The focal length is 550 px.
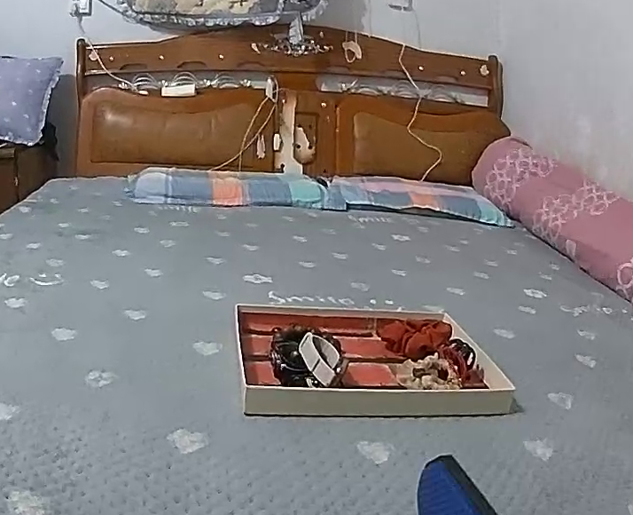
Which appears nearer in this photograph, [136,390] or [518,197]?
[136,390]

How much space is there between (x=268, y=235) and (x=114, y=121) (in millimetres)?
1041

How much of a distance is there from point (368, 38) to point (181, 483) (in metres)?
2.104

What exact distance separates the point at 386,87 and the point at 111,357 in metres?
1.887

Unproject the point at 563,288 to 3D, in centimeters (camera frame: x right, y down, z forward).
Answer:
(58.6, 5.7, 119.7)

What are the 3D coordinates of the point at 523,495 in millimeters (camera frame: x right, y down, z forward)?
(216, 223, 481)

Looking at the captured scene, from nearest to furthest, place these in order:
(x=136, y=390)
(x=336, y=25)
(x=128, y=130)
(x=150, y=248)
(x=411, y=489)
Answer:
(x=411, y=489) → (x=136, y=390) → (x=150, y=248) → (x=128, y=130) → (x=336, y=25)

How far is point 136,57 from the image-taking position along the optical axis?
2.074m

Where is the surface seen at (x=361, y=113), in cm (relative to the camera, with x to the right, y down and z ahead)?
(19.5, -57.8, 216.7)

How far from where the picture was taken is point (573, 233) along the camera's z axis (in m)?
1.444

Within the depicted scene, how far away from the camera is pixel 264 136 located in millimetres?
2095

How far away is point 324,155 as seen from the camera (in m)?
2.148

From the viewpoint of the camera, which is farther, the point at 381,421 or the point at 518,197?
the point at 518,197

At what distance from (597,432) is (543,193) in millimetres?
1283

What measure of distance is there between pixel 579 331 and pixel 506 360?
0.259 m

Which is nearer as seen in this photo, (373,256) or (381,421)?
(381,421)

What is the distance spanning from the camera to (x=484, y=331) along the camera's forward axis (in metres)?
0.891

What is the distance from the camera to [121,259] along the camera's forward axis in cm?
107.0

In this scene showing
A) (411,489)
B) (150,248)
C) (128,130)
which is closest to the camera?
(411,489)

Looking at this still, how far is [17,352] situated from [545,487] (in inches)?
25.56

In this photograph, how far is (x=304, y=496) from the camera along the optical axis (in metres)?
0.453

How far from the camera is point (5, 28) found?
6.480ft

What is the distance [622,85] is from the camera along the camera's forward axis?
4.913ft
